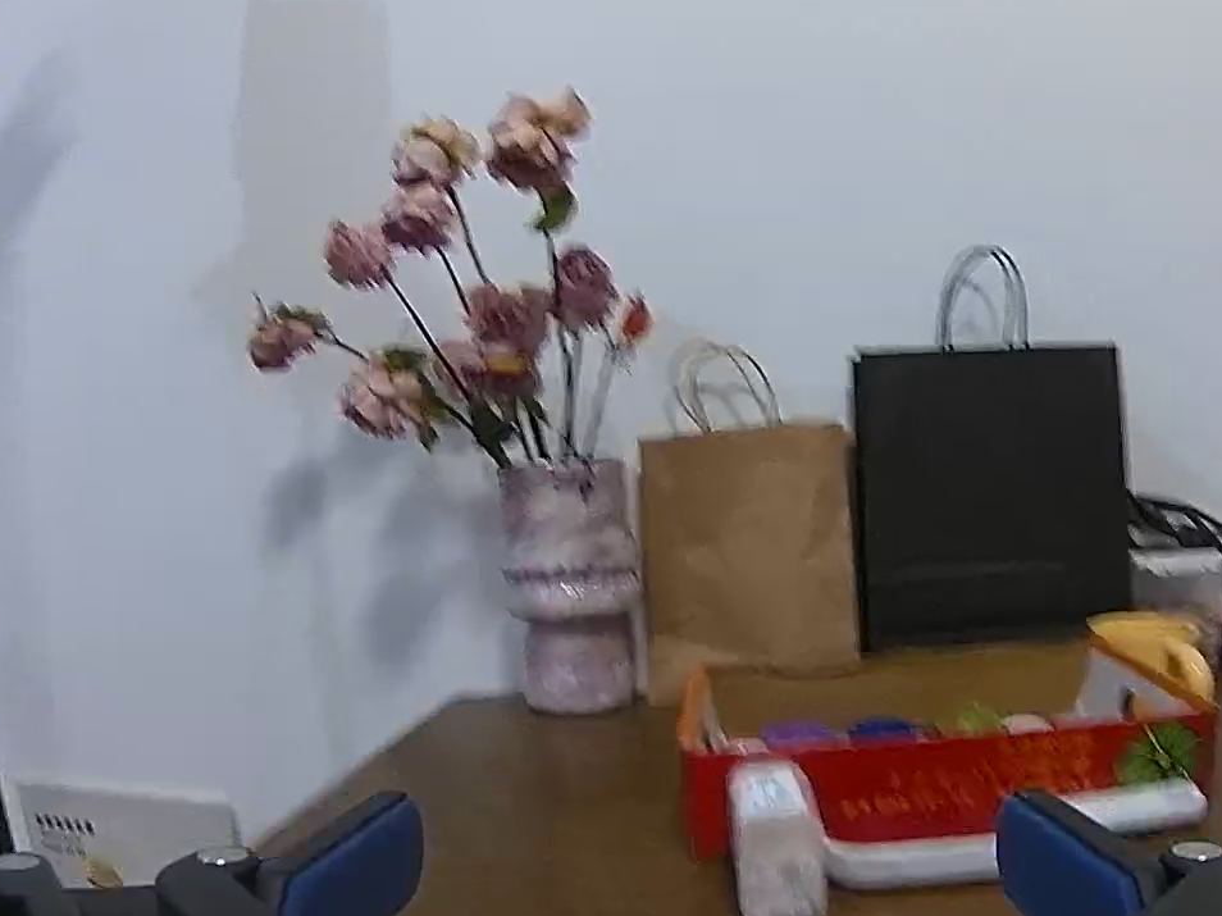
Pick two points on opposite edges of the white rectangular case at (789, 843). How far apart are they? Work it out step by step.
Physical size ≈ 4.7 cm
Edge pixels: (730, 852), (825, 839)
Apparent size = √((825 - 730)² + (852 - 839)²) = 96 px
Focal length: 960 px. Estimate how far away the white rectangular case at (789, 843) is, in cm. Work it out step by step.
Distance from the camera = focal length × physical size / apparent size = 960 × 4.7 / 96 = 47.0 cm
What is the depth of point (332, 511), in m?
1.04
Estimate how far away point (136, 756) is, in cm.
110.7
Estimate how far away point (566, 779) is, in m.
0.71
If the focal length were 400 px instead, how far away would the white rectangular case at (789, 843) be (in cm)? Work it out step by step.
Distance from the camera = focal length × physical size / apparent size = 400 × 4.7 / 96 = 19.6 cm
